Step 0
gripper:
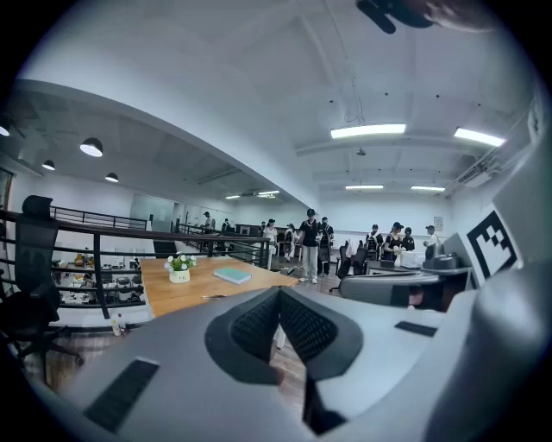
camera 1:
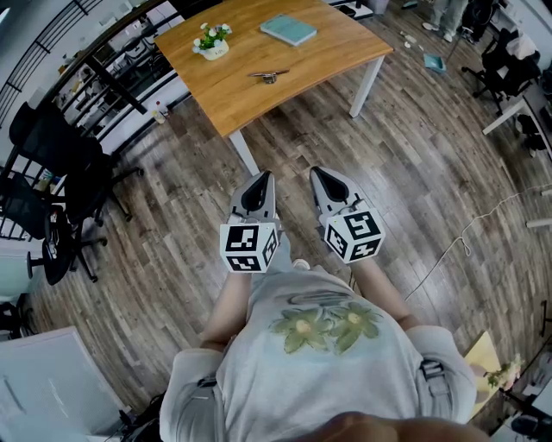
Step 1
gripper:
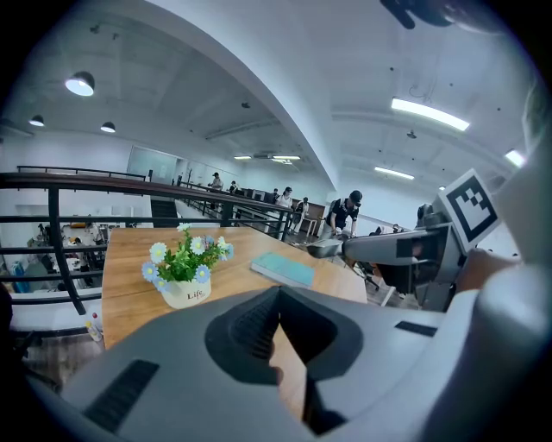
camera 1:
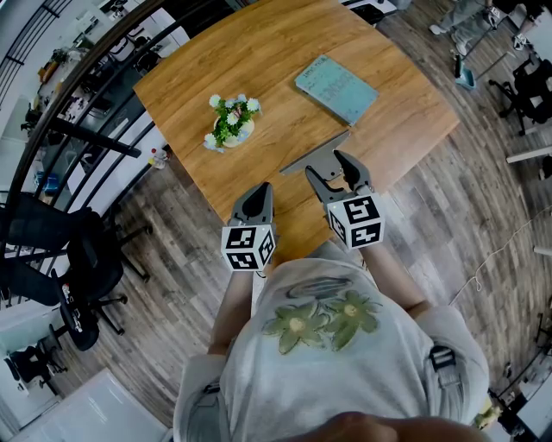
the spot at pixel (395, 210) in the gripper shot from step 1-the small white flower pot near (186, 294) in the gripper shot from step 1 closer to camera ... small white flower pot near (186, 294) in the gripper shot from step 1
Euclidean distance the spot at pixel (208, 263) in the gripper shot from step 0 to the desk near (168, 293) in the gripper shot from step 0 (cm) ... 66
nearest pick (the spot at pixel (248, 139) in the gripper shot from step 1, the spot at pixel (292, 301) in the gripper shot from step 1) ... spot at pixel (292, 301) in the gripper shot from step 1
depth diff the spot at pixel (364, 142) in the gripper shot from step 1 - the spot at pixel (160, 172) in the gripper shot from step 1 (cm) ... -92
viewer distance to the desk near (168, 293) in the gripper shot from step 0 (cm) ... 49
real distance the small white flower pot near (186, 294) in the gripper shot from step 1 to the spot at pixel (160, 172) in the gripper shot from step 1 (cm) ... 596
